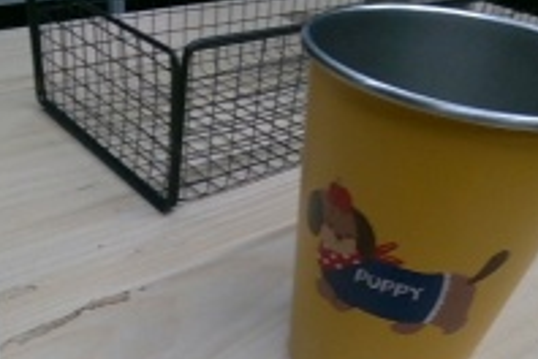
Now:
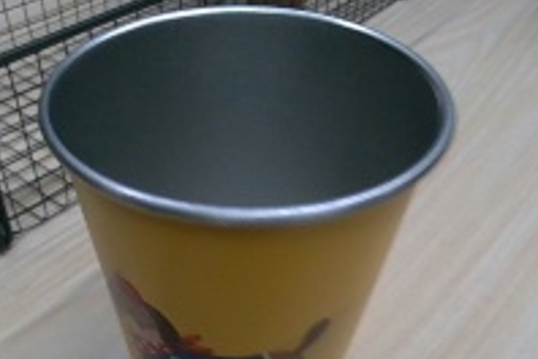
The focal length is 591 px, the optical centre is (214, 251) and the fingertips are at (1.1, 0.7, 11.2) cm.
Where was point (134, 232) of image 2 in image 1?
[364, 130]
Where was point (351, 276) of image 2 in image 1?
[537, 211]
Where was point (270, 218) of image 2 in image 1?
[485, 116]
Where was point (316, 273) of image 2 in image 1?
[510, 196]
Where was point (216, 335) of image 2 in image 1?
[410, 246]
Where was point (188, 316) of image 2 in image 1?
[391, 222]
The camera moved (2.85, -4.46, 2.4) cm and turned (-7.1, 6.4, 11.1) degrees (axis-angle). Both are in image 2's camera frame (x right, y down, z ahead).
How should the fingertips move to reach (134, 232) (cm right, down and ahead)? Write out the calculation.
Match in image 1: (364, 130)
Lens distortion: small
Without the rotation = (364, 130) rotated by (7.1, -6.4, -11.1) degrees = (266, 34)
Disparity in y = 34 - 232 = -198 px
Pixels from centre = 34 - 251 = -217 px
Depth = (focal length × move down - pixels from centre × move ahead) / disparity = (591 × (-4.46) - (-217) × 2.4) / (-198) = (-2635.86 - (-520.8)) / (-198) = -2115.06 / (-198) = 10.7 cm
Right of the camera = (x - centre x) × depth / focal length = (134 - 214) × 10.7 / 591 = -1.4 cm
Down from the camera = (y - centre y) × depth / focal length = (232 - 251) × 10.7 / 591 = -0.3 cm
From the fingertips = (right, down, depth) - fingertips = (-1.4, -0.3, 10.7) - (1.1, 0.7, 11.2) = (-2.5, -1.0, -0.5) cm
Between the fingers? maybe
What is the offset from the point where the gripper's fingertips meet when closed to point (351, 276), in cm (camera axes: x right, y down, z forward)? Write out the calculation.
Match in image 1: (537, 211)
Lens distortion: small
Without the rotation = (537, 211) rotated by (7.1, -6.4, -11.1) degrees = (442, 87)
Disparity in y = 87 - 276 = -189 px
Pixels from centre = 87 - 251 = -164 px
Depth = (focal length × move down - pixels from centre × move ahead) / disparity = (591 × (-4.46) - (-164) × 2.4) / (-189) = (-2635.86 - (-393.6)) / (-189) = -2242.26 / (-189) = 11.9 cm
Right of the camera = (x - centre x) × depth / focal length = (351 - 214) × 11.9 / 591 = 2.8 cm
Down from the camera = (y - centre y) × depth / focal length = (276 - 251) × 11.9 / 591 = 0.5 cm
From the fingertips = (right, down, depth) - fingertips = (2.8, 0.5, 11.9) - (1.1, 0.7, 11.2) = (1.7, -0.2, 0.7) cm
Between the fingers? maybe
